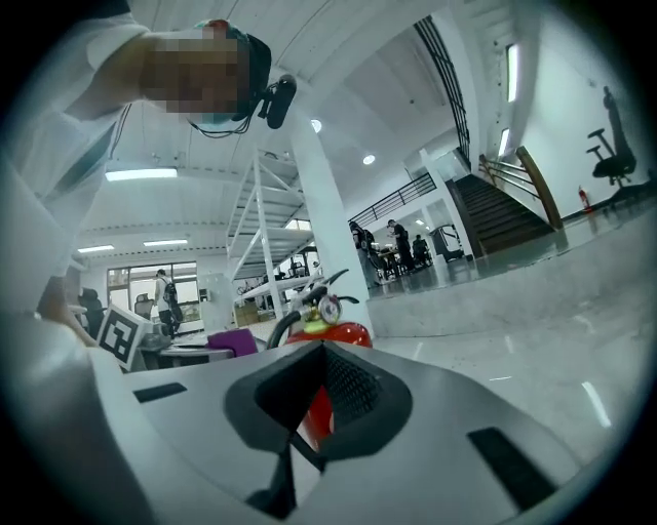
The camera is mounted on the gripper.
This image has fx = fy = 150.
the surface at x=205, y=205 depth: 2.8 metres
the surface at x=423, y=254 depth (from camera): 4.6 metres
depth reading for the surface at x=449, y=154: 4.7 metres
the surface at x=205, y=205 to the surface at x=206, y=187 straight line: 0.6 metres
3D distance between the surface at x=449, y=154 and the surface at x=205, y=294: 10.6 metres
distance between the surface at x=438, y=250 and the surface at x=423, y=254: 0.9 metres
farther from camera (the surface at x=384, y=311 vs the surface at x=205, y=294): the surface at x=205, y=294
